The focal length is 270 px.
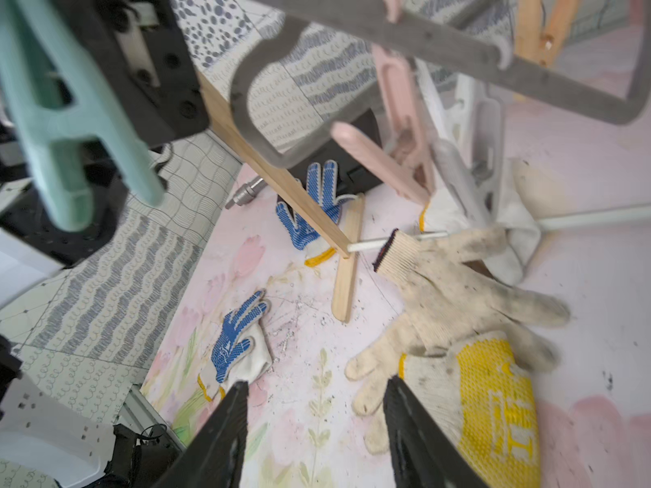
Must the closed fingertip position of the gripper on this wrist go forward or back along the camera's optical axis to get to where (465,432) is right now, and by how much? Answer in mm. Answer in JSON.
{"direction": "forward", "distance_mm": 173}

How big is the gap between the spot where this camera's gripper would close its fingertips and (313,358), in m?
0.359

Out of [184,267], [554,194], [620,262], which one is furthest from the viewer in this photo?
[184,267]

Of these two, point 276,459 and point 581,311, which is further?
point 276,459

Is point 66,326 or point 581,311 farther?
point 66,326

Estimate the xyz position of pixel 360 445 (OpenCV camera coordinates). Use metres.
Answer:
(0.042, 0.229, 0.341)

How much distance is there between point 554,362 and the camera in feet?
0.877

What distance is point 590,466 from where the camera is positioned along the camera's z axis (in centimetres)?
23.6

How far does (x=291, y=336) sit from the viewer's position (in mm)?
480

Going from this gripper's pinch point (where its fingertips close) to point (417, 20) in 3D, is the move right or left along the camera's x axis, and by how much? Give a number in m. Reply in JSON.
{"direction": "right", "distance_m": 0.033}

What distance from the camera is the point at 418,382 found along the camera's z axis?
1.009 ft

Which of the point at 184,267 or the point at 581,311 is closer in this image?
the point at 581,311

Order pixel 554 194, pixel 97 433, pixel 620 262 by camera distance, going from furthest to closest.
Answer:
pixel 97 433 → pixel 554 194 → pixel 620 262

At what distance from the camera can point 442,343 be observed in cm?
32.0

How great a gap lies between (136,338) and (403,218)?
75.8cm

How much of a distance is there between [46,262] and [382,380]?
1.164 ft

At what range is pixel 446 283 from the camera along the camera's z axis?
13.38 inches

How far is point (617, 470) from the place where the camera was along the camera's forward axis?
228mm

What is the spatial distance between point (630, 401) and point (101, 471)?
0.616 meters

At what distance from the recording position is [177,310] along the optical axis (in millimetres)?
767

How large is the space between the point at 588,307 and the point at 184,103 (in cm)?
37.8

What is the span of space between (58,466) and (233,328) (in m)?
0.279

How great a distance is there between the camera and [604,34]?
391 millimetres

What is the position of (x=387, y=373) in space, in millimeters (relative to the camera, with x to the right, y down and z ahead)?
(77, 153, 354)

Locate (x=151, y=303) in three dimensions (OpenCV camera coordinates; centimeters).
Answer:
(-49.8, 15.8, 76.1)

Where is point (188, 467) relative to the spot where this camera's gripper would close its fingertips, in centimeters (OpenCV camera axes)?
(-2.7, -0.3, -3.6)

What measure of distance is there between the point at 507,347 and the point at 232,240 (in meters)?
0.656
